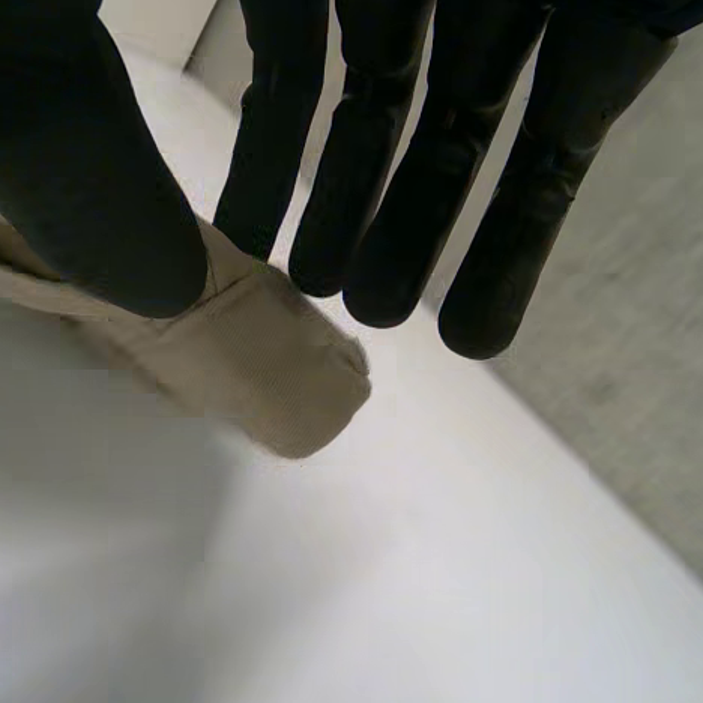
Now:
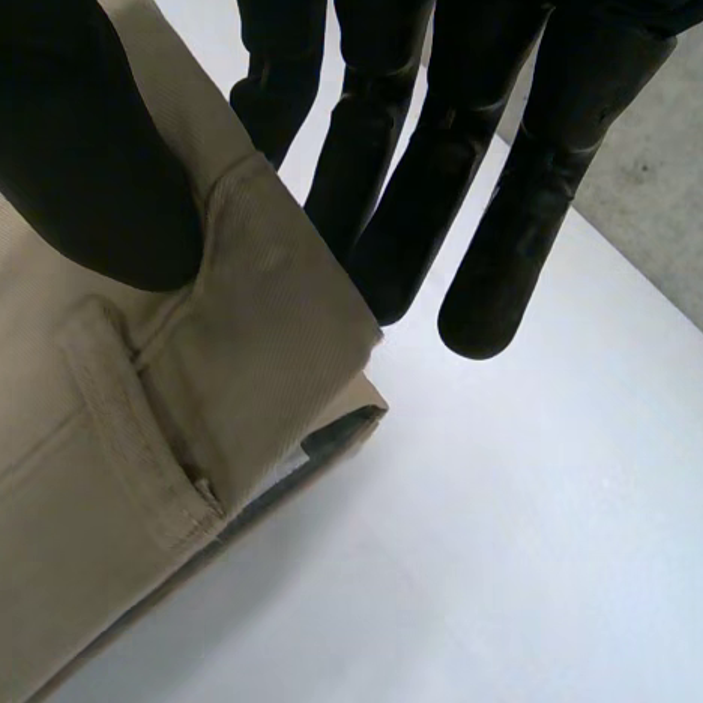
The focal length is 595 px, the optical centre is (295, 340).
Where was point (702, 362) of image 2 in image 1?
[687, 602]
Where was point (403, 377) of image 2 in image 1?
[379, 664]
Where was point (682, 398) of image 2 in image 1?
[678, 656]
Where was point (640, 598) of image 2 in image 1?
out of view
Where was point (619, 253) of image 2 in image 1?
[587, 470]
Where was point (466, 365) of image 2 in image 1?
[449, 638]
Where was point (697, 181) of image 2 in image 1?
[660, 405]
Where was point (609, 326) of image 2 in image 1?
[590, 565]
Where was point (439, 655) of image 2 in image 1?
out of view
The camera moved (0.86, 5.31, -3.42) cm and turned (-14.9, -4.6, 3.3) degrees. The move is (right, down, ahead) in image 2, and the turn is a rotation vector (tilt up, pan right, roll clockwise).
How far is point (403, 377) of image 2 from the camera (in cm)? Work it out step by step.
Same point in image 1: (379, 664)
Lens distortion: small
Corrected for the turn = (379, 664) rotated by (14.9, 4.6, -3.3) degrees = (431, 482)
Disparity in y = 482 - 377 = 105 px
Pixels from centre = 482 - 340 = 142 px
Depth = (focal length * move down - pixels from centre * move ahead) / disparity = (595 * 5.31 - 142 * (-3.42)) / 105 = (3159.45 - (-485.64)) / 105 = 3645.09 / 105 = 34.7 cm
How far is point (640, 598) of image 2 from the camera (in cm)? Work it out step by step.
Same point in image 1: out of view, so can't triangulate
Depth ~ 32.3 cm
